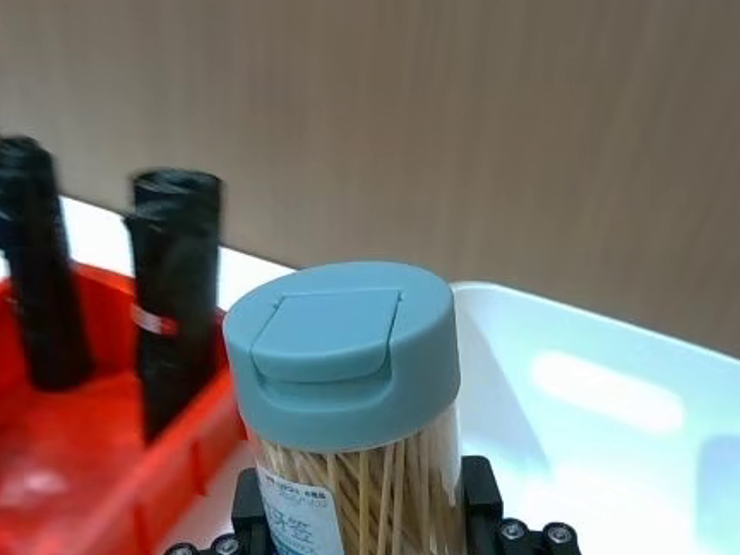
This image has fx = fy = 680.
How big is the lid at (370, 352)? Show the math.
True span ≈ 4.1 cm
Edges: (233, 377), (454, 337)
Span in pixels = √((454 − 233)² + (377 − 337)²) = 225 px
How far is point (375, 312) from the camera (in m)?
0.124
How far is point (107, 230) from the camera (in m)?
0.601
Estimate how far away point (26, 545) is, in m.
0.349
